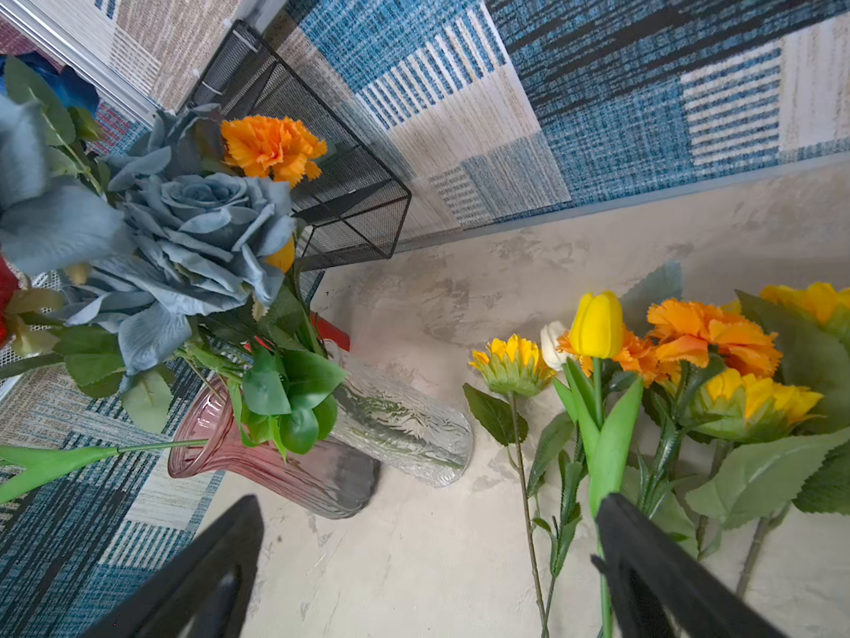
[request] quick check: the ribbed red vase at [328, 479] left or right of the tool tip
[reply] For the ribbed red vase at [328, 479], it's left.
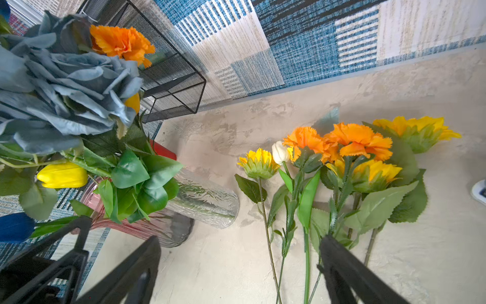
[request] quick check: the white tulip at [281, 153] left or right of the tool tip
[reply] For the white tulip at [281, 153], it's right.
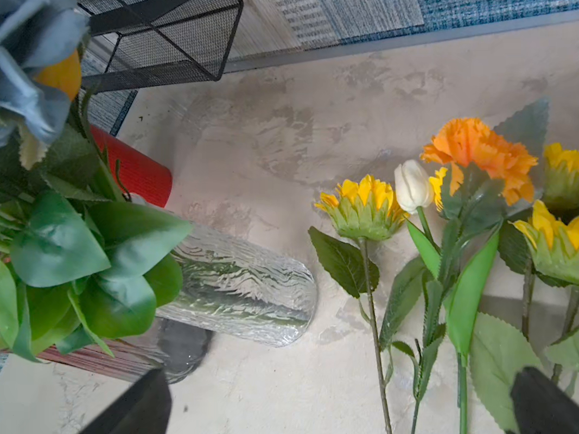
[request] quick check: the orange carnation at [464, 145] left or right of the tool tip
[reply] For the orange carnation at [464, 145], it's right.
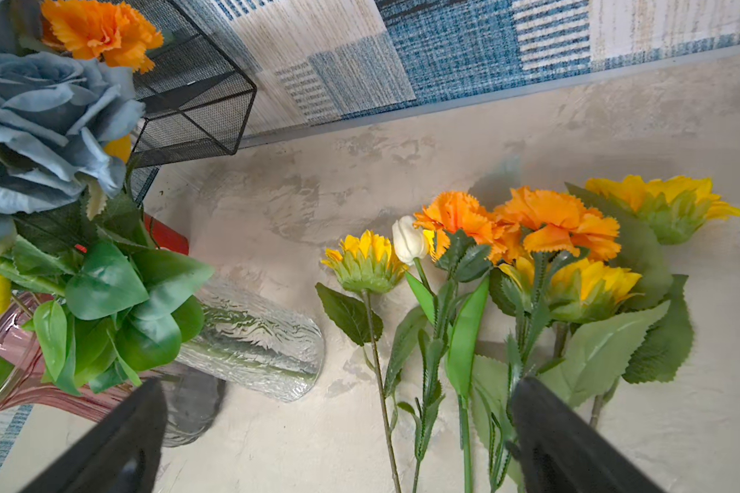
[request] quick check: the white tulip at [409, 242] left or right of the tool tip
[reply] For the white tulip at [409, 242], it's right.
